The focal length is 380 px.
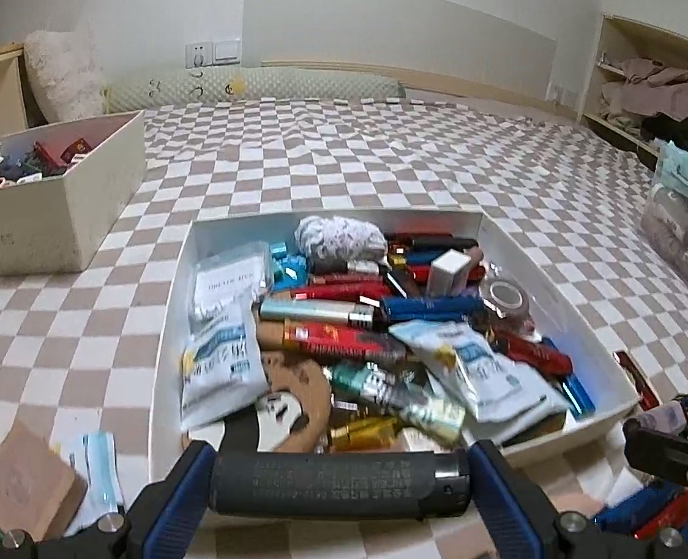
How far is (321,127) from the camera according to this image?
755 mm

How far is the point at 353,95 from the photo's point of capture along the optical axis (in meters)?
1.03

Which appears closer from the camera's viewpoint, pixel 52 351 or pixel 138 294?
pixel 52 351

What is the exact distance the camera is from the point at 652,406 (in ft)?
0.79

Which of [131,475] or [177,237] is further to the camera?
[177,237]

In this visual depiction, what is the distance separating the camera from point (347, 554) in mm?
158

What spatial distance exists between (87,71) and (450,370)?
108.4 centimetres

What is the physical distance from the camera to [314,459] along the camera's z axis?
102 millimetres

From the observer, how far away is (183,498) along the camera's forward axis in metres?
0.07

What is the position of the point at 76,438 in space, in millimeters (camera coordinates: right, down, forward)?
(-175, 94, 182)

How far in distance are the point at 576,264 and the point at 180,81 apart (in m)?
1.05

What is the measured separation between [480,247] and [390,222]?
110mm

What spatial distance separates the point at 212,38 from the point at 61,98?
49.5 centimetres

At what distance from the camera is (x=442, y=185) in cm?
56.4

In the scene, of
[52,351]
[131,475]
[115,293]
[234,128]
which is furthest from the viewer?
[234,128]

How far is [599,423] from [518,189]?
1.687 ft

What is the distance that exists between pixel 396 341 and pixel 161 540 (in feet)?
0.65

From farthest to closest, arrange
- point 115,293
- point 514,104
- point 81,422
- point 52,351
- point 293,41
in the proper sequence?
point 514,104 > point 293,41 > point 115,293 > point 52,351 > point 81,422

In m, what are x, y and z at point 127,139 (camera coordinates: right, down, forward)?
(-0.288, -0.204, 0.428)

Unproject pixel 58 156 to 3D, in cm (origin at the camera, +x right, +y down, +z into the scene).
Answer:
(-46.2, -23.0, 46.9)

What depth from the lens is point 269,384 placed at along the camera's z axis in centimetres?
19.7

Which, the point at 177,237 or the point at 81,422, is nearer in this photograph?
the point at 81,422

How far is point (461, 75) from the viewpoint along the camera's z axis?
3.933 ft
